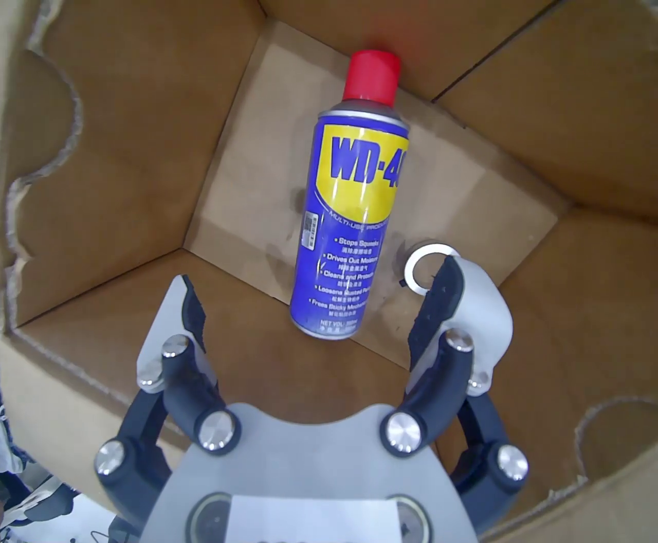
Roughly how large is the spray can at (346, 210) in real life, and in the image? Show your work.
Real span ≈ 19.6 cm
Opposite edges: (321, 337), (378, 51)
Span in pixels = sqrt((378 - 321)^2 + (337 - 51)^2) = 292 px
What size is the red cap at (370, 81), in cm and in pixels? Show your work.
Real span ≈ 3.1 cm
Opposite edges: (368, 99), (376, 50)
Span in pixels = sqrt((376 - 368)^2 + (99 - 50)^2) = 50 px
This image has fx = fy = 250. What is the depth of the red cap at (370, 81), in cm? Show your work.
Depth = focal length * real span / span in pixels = 250 * 3.1 / 50 = 15.5 cm
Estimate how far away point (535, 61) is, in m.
0.089
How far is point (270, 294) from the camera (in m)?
0.253
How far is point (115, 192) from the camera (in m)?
0.140
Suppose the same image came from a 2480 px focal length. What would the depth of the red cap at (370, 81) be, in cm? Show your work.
Depth = focal length * real span / span in pixels = 2480 * 3.1 / 50 = 153.8 cm
